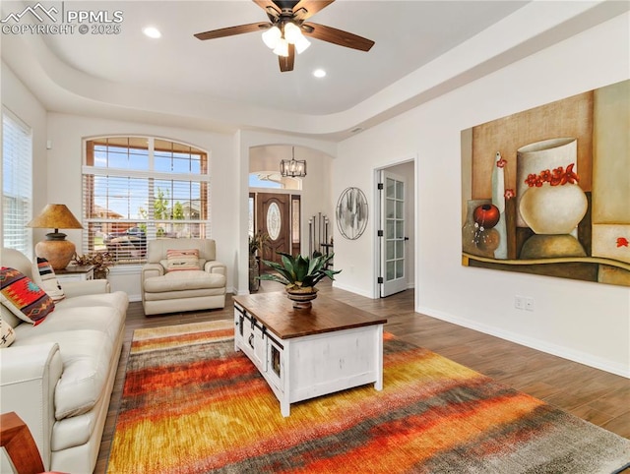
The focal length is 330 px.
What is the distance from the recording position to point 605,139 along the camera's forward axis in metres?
2.61

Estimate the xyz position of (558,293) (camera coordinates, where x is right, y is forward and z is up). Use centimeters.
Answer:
(218, 294, -51)

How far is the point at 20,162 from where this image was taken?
148 inches

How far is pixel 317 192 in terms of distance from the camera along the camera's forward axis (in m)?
9.06

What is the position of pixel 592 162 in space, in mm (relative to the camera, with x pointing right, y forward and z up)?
(2259, 2686, 606)

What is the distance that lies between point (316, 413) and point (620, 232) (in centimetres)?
264

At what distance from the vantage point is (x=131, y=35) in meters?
3.28

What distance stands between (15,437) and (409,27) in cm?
379

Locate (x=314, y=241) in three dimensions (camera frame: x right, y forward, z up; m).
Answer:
(-0.01, 8.98, -0.12)

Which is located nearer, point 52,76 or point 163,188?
point 52,76

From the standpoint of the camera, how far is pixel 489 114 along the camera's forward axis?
11.6 feet

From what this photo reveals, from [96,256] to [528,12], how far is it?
5.83 metres

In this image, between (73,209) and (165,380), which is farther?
(73,209)

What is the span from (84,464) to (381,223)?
4637 millimetres

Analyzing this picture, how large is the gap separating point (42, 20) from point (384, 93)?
379 centimetres

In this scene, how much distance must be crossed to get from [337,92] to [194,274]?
10.6ft

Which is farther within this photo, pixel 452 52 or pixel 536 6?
pixel 452 52

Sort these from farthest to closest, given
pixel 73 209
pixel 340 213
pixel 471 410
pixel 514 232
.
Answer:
pixel 340 213 > pixel 73 209 > pixel 514 232 > pixel 471 410

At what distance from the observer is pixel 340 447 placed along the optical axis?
66.5 inches

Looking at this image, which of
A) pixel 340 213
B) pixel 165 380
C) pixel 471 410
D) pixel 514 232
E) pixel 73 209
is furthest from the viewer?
pixel 340 213

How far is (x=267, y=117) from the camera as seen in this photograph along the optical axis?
17.5 ft

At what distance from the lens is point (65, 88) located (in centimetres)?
391

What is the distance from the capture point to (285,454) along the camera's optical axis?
1.64 meters
